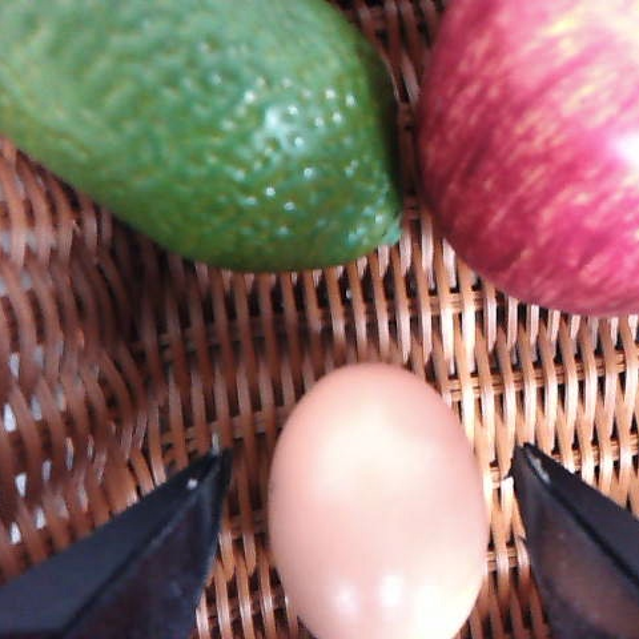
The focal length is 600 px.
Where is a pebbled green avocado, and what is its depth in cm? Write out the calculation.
Pixel: (189, 127)
Endpoints: (5, 135), (394, 135)
Size in the image = 394 - 5 = 389 px
Actual size ~ 5.9 cm
Distance from the camera = focal length * actual size / size in the image = 600 * 5.9 / 389 = 9.1 cm
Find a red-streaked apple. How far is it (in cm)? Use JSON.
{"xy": [601, 148], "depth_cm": 7.4}
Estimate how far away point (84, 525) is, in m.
0.118
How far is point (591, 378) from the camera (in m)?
0.148
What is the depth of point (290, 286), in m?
0.137
